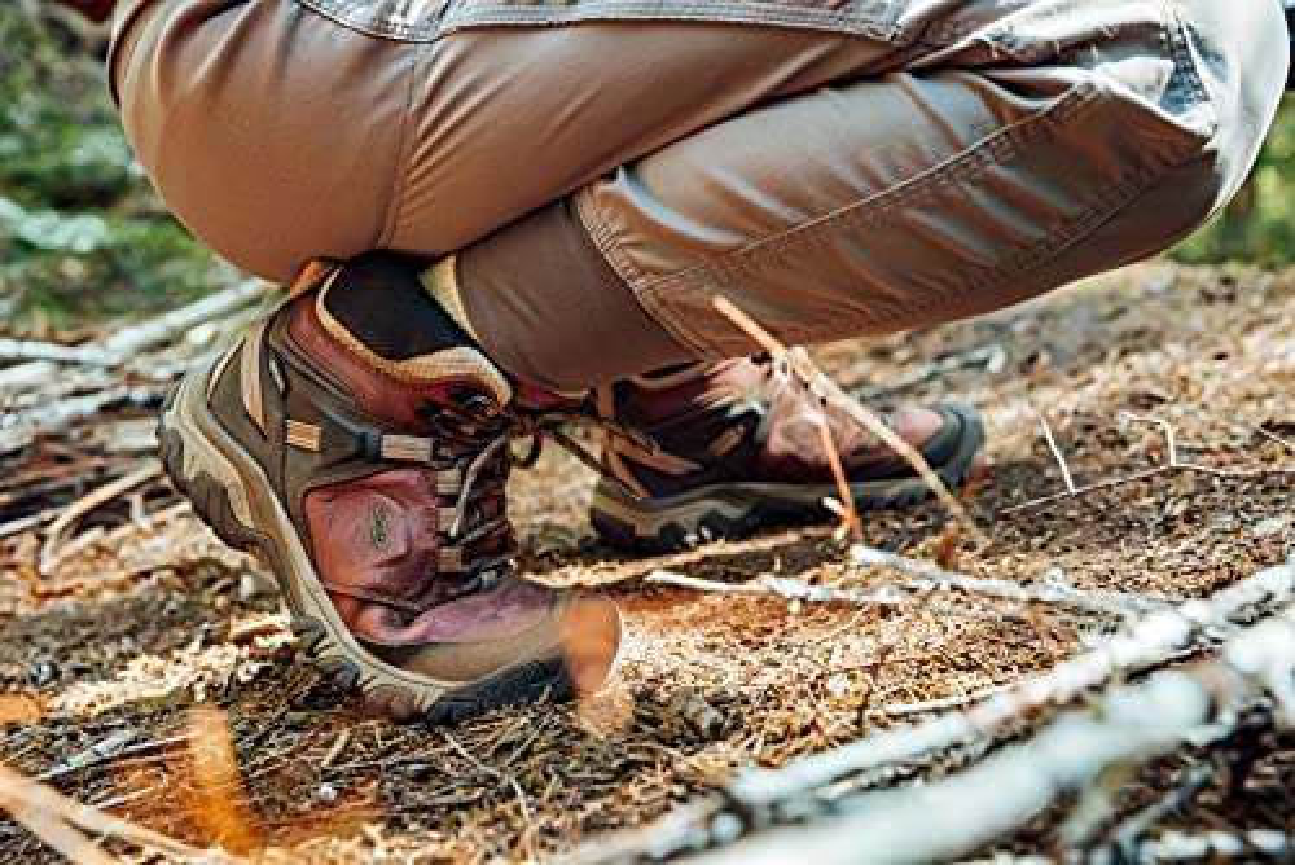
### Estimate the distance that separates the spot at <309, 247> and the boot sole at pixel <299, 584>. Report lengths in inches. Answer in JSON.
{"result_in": 7.4}

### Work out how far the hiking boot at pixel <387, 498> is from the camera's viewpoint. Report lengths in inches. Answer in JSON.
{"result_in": 44.7}

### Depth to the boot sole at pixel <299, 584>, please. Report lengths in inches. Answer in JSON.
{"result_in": 44.8}

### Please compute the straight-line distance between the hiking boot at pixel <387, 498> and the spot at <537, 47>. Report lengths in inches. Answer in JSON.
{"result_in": 10.4}

